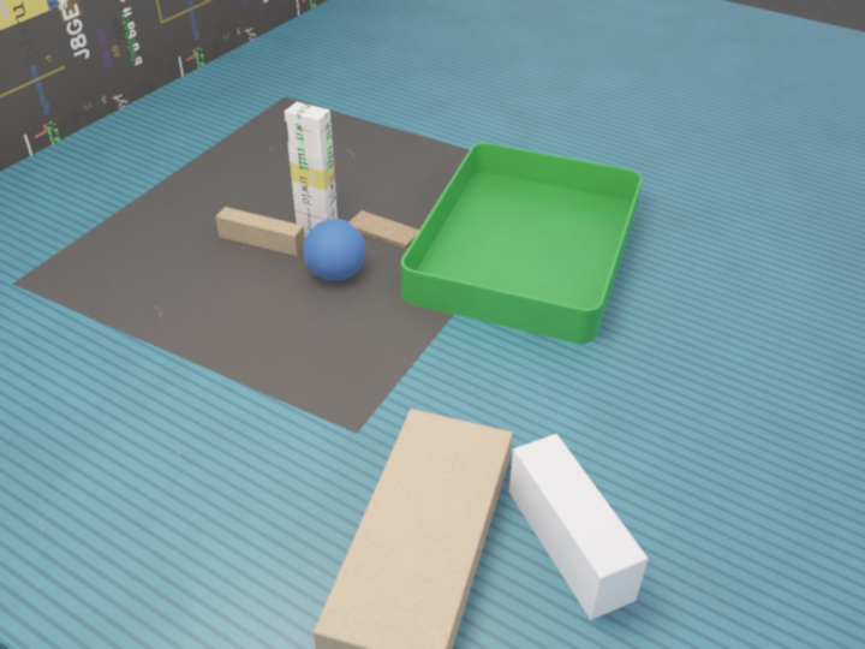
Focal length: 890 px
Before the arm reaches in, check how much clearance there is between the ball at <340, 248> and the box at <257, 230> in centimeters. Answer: 2.0
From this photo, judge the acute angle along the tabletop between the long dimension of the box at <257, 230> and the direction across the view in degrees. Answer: 21
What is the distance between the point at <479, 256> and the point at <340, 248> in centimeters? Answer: 14.3
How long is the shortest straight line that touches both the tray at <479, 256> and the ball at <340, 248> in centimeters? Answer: 3.8
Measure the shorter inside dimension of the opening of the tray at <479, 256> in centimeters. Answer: 17.6
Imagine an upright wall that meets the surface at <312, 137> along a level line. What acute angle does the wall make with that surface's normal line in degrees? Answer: 90
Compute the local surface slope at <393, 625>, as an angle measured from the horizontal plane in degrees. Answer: 0
